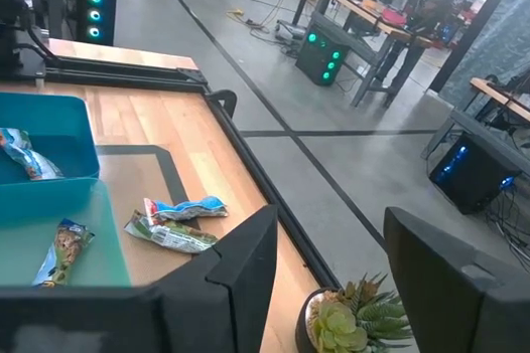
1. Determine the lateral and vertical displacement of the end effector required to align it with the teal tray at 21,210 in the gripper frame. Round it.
Move 33 cm left and 12 cm down.
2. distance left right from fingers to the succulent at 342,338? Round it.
Should be 4 cm right.
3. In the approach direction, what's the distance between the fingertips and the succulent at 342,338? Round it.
That'd be 17 cm.
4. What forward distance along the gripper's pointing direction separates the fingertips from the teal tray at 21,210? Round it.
Around 23 cm forward.
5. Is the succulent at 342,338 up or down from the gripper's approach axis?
Move the gripper down.
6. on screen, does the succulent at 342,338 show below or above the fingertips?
The succulent at 342,338 appears below the fingertips in the photo.
